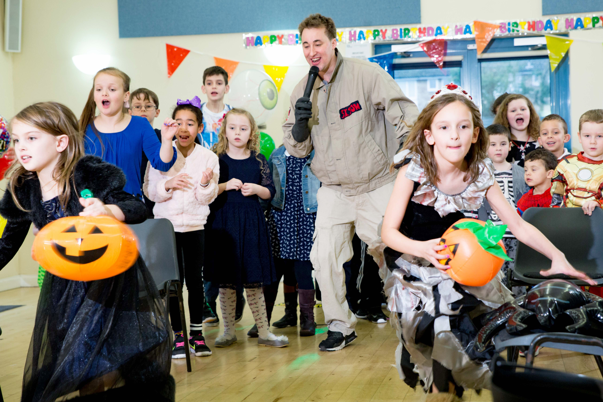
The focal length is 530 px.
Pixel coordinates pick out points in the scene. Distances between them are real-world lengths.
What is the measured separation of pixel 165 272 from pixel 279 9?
3.67m

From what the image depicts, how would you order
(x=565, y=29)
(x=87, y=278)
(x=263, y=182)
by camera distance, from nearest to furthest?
(x=87, y=278) < (x=263, y=182) < (x=565, y=29)

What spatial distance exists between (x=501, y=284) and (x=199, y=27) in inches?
179

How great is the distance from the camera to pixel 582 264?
2.52 meters

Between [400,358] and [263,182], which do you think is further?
[263,182]

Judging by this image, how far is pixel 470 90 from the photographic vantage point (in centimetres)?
530

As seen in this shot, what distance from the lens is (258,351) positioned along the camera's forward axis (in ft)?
9.66

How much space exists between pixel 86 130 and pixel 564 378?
89.6 inches

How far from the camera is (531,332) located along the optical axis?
146cm

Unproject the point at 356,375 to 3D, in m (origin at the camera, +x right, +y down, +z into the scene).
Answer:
(0.26, 0.81, 2.46)

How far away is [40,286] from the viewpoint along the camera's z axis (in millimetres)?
1928

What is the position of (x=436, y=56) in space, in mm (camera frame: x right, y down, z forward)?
(1290, -1376, 5098)

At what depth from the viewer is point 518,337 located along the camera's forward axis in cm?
135

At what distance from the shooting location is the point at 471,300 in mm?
1652

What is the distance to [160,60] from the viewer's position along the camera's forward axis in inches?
217

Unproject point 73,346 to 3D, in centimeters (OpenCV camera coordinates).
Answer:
(-65, 42, 153)

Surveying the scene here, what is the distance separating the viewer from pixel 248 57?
213 inches

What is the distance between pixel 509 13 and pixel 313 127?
121 inches

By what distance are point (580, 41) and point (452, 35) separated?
3.77 ft

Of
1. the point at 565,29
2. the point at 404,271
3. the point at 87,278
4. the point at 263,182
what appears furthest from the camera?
the point at 565,29

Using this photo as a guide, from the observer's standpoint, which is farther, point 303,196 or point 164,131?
point 303,196

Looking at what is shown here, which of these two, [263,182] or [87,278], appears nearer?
[87,278]

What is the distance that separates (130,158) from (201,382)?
1.11 metres
